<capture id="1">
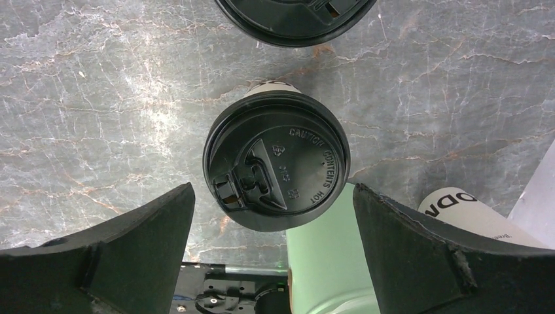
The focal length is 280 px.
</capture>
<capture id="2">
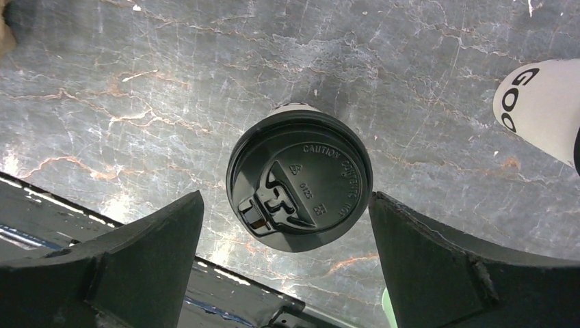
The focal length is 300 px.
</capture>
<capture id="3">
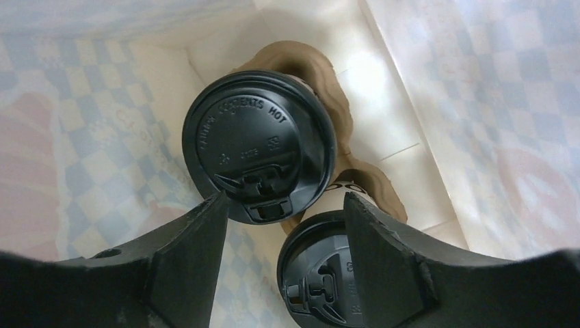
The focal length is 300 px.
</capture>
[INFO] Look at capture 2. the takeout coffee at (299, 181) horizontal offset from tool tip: right 0.8 cm
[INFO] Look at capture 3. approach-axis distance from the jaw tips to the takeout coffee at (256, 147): 2.3 cm
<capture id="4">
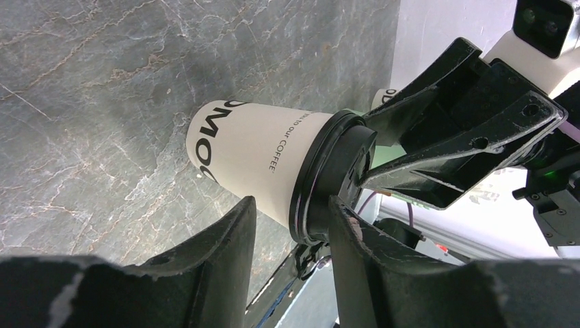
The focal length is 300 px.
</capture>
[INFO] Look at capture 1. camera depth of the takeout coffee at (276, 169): 16.3 cm
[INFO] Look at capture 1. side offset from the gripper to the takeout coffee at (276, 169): right 0.2 cm
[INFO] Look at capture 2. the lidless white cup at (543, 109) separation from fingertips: 19.9 cm
